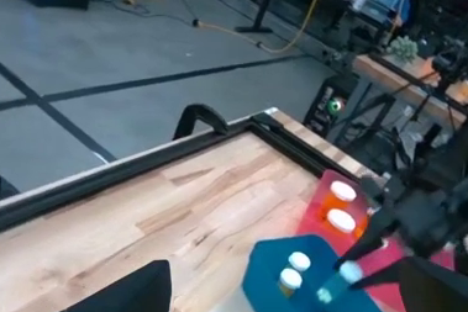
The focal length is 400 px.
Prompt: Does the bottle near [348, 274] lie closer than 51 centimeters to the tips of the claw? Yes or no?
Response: Yes

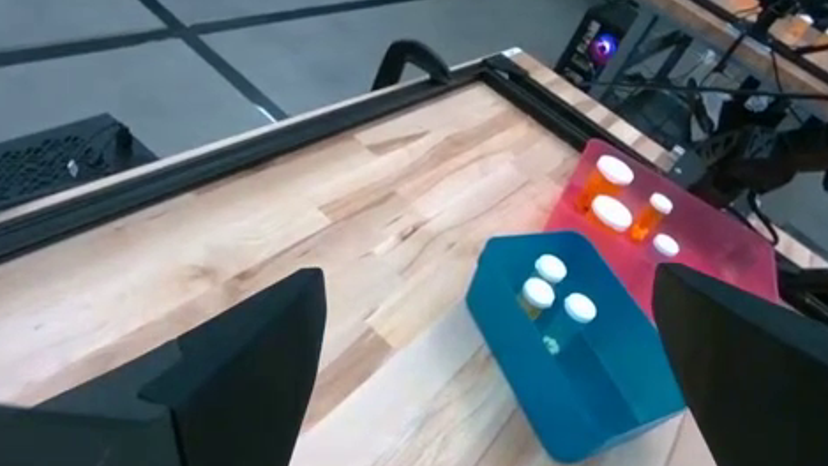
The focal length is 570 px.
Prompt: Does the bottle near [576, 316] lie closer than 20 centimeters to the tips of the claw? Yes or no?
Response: No

